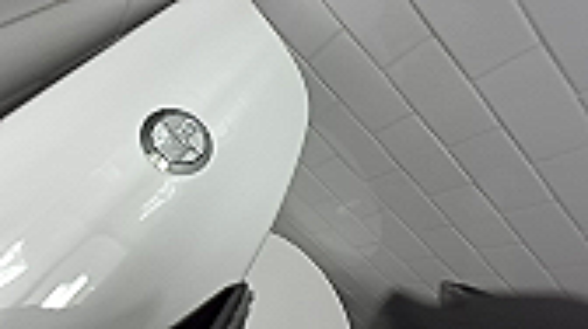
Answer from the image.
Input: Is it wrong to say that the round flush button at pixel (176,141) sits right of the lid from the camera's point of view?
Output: yes
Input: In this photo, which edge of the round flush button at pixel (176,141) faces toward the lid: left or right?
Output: right
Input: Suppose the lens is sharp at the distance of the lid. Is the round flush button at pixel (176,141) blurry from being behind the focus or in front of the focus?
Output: in front of the focus
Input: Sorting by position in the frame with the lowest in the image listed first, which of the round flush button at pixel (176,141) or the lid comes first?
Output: the lid
